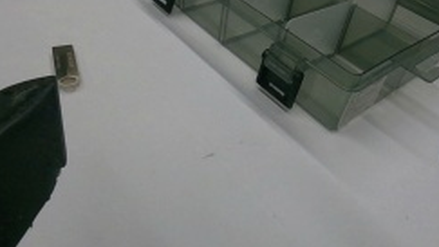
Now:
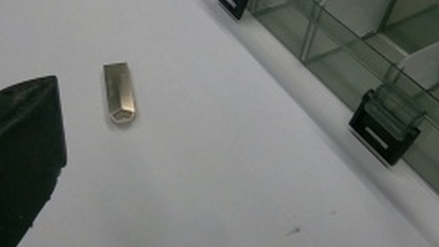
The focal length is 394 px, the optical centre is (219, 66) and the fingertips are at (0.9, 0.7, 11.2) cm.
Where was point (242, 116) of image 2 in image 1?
[170, 81]
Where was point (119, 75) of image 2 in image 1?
[66, 53]
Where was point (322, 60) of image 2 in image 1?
[239, 41]
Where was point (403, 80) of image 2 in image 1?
[290, 37]
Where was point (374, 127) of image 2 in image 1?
[274, 79]
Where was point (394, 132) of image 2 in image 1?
[285, 77]
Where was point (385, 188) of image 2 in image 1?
[283, 125]
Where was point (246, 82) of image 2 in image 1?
[174, 58]
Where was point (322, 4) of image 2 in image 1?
out of view
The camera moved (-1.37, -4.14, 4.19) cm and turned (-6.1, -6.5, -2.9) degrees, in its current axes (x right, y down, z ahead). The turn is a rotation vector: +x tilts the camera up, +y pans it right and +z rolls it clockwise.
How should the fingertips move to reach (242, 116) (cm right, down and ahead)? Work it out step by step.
Match in image 1: (170, 81)
Lens distortion: small
With the camera's turn undone = (170, 81) rotated by (6.1, 6.5, 2.9) degrees = (215, 38)
Parallax in y = 38 - 116 = -78 px
Pixels from centre = 38 - 66 = -28 px
Depth = (focal length · move down - pixels from centre · move ahead) / parallax = (394 · (-4.14) - (-28) · 4.19) / (-78) = (-1631.16 - (-117.32)) / (-78) = -1513.84 / (-78) = 19.4 cm
Right of the camera = (x - centre x) · depth / focal length = (242 - 219) · 19.4 / 394 = 1.1 cm
Down from the camera = (y - centre y) · depth / focal length = (116 - 66) · 19.4 / 394 = 2.5 cm
Offset = (right, down, depth) - fingertips = (1.1, 2.5, 19.4) - (0.9, 0.7, 11.2) = (0.2, 1.8, 8.2) cm
Would the fingertips close on that exact spot? no
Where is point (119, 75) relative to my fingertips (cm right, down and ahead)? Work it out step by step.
Match in image 1: (66, 53)
Lens distortion: small
With the camera's turn undone = (66, 53) rotated by (6.1, 6.5, 2.9) degrees = (116, 5)
Parallax in y = 5 - 75 = -70 px
Pixels from centre = 5 - 66 = -61 px
Depth = (focal length · move down - pixels from centre · move ahead) / parallax = (394 · (-4.14) - (-61) · 4.19) / (-70) = (-1631.16 - (-255.59)) / (-70) = -1375.57 / (-70) = 19.7 cm
Right of the camera = (x - centre x) · depth / focal length = (119 - 219) · 19.7 / 394 = -5.0 cm
Down from the camera = (y - centre y) · depth / focal length = (75 - 66) · 19.7 / 394 = 0.4 cm
Offset = (right, down, depth) - fingertips = (-5.0, 0.4, 19.7) - (0.9, 0.7, 11.2) = (-5.9, -0.3, 8.5) cm
Would the fingertips close on that exact spot? no
